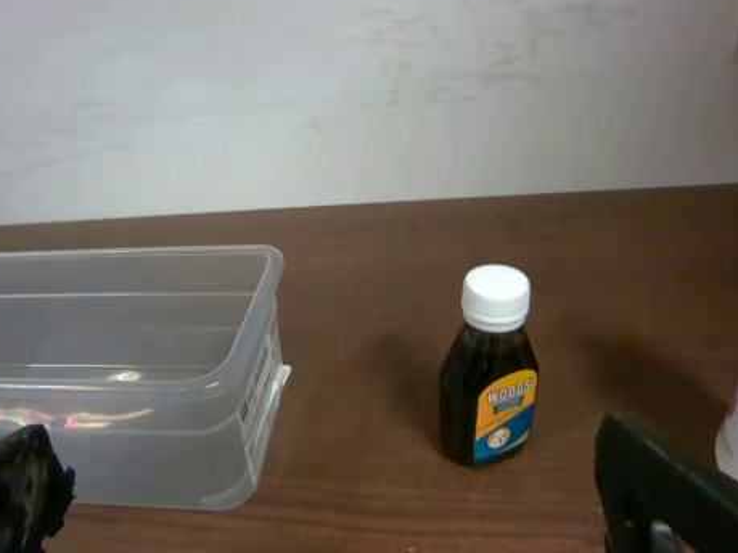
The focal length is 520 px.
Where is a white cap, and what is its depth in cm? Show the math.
Position in the image: (496, 286)
Endpoints: (462, 299), (528, 299)
Size in pixels = 528 - 462 = 66 px
True size ≈ 2.9 cm
Distance from the camera = focal length × true size / size in pixels = 520 × 2.9 / 66 = 22.8 cm
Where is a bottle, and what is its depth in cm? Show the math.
Position in the image: (489, 370)
Endpoints: (442, 365), (537, 365)
Size in pixels = 537 - 442 = 95 px
True size ≈ 4.6 cm
Distance from the camera = focal length × true size / size in pixels = 520 × 4.6 / 95 = 25.2 cm
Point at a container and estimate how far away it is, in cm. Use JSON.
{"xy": [110, 344], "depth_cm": 39.0}
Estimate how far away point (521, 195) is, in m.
0.597
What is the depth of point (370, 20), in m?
0.530
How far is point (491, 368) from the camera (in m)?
0.253
